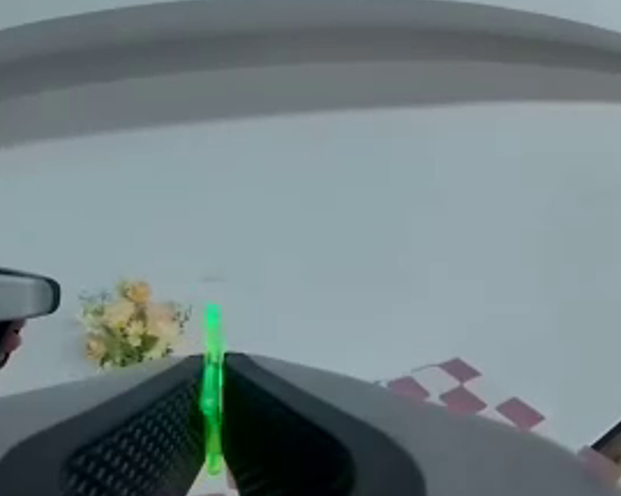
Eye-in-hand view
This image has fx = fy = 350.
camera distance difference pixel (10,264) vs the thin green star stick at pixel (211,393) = 40 cm
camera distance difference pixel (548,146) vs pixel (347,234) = 15 cm
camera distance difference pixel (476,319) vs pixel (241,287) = 19 cm
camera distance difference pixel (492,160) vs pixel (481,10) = 22 cm
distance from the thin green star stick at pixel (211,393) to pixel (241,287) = 55 cm
